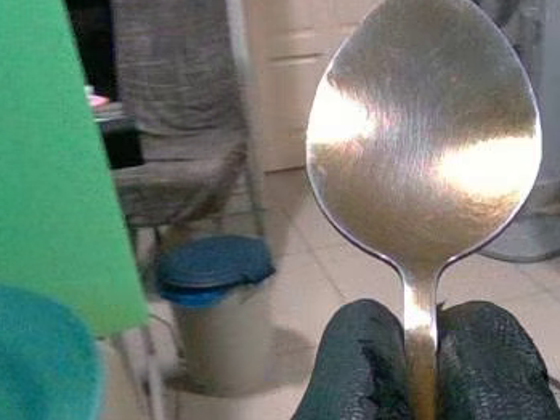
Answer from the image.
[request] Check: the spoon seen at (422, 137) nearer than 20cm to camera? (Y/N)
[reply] Y
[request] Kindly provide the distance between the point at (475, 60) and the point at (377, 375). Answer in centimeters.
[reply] 7.0cm
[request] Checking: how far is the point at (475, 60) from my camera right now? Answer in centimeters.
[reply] 11.9cm
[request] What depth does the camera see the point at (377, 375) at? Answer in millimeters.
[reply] 73mm
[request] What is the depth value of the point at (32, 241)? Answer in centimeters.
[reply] 40.6cm
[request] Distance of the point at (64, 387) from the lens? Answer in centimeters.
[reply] 24.0cm
